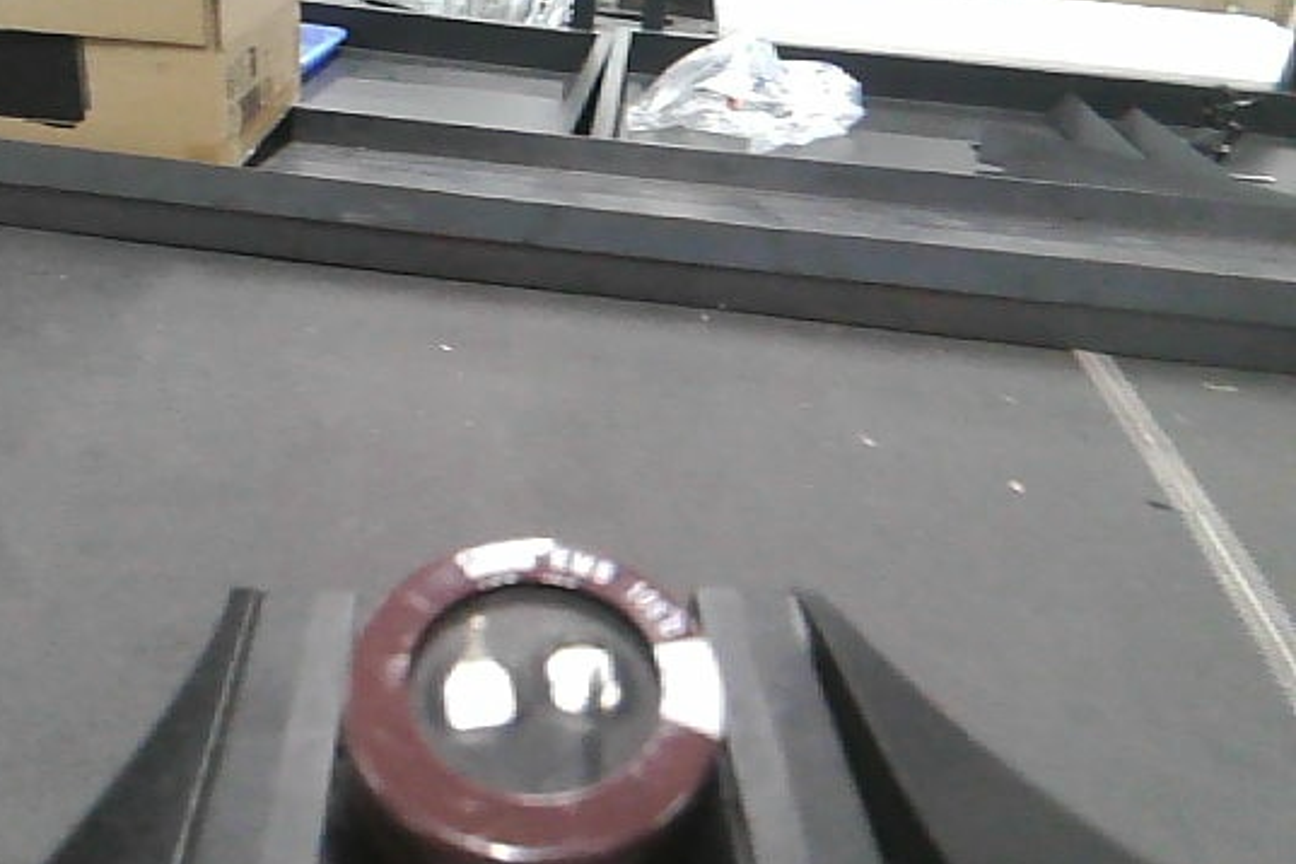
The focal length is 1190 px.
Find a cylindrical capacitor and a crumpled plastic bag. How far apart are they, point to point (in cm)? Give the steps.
Cylindrical capacitor: at (539, 708), depth ≈ 9.1 cm
Crumpled plastic bag: at (742, 92), depth ≈ 154.1 cm
Difference in the image plane ≈ 46.2 cm
Depth difference = 154.1 - 9.1 = 145.0 cm
Straight-line distance = √(difference in the image plane² + depth difference²) = √(46.2² + 145.0²) = 152.2 cm
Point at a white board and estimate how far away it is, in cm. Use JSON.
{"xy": [995, 22], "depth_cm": 204.2}
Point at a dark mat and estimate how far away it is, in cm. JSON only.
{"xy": [42, 440], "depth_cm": 73.3}
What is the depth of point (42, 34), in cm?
91.1
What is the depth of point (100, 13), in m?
0.894
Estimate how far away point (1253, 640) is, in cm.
64.5
